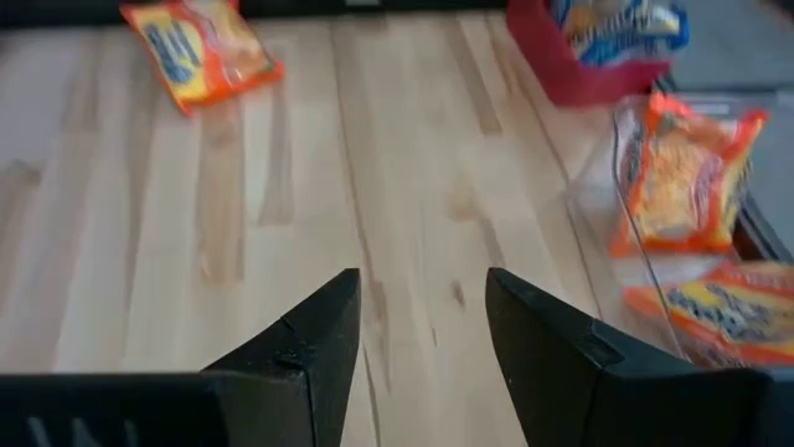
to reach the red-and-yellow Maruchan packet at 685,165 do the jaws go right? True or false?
True
